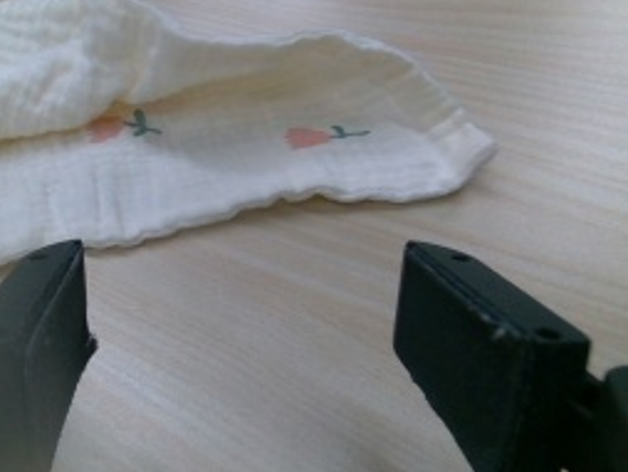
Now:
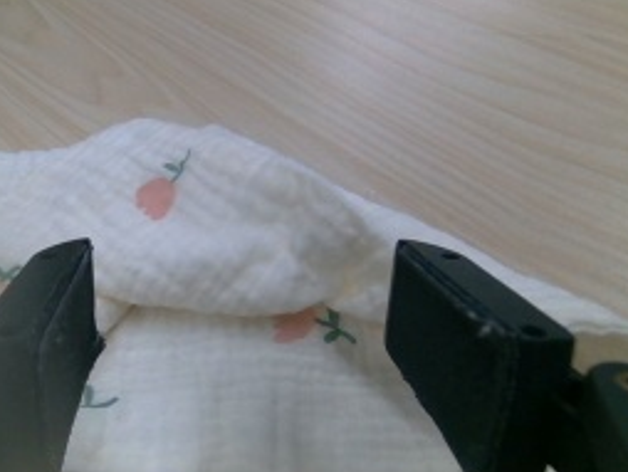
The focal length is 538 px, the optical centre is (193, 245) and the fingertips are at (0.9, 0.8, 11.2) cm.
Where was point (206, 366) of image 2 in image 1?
[33, 176]
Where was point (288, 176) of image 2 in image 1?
out of view
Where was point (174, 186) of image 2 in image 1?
out of view
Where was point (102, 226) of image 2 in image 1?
out of view
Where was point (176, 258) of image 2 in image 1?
out of view
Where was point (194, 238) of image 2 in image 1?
[2, 70]
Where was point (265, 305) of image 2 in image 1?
[74, 106]
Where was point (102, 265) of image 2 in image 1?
out of view
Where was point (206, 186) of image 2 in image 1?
[9, 32]
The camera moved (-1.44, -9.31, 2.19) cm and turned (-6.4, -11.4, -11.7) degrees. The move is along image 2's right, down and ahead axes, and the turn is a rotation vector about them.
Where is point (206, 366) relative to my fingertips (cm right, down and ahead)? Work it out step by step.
Same point in image 1: (33, 176)
Lens distortion: small
With the camera's turn undone = (33, 176) rotated by (6.4, 11.4, 11.7) degrees = (164, 97)
Shift in y = 97 − 366 = -269 px
Pixels from centre = 97 − 245 = -148 px
Depth = (focal length × move down − pixels from centre × move ahead) / shift = (538 × (-9.31) − (-148) × 2.19) / (-269) = (-5008.78 − (-324.12)) / (-269) = -4684.66 / (-269) = 17.4 cm
Right of the camera = (x − centre x) × depth / focal length = (206 − 193) × 17.4 / 538 = 0.4 cm
Down from the camera = (y − centre y) × depth / focal length = (366 − 245) × 17.4 / 538 = 3.9 cm
From the fingertips = (right, down, depth) − fingertips = (0.4, 3.9, 17.4) − (0.9, 0.8, 11.2) = (-0.5, 3.1, 6.2) cm
Would closing now pinch that exact spot? no
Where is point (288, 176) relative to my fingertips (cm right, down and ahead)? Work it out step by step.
Same point in image 1: out of view, so can't triangulate
Depth by eye ≈ 16.1 cm
Right of the camera = (x − centre x) × depth / focal length = (288 − 193) × 16.1 / 538 = 2.8 cm
Down from the camera = (y − centre y) × depth / focal length = (176 − 245) × 16.1 / 538 = -2.1 cm
From the fingertips = (right, down, depth) − fingertips = (2.8, -2.1, 16.1) − (0.9, 0.8, 11.2) = (1.9, -2.9, 4.9) cm
Would closing now pinch that exact spot? no
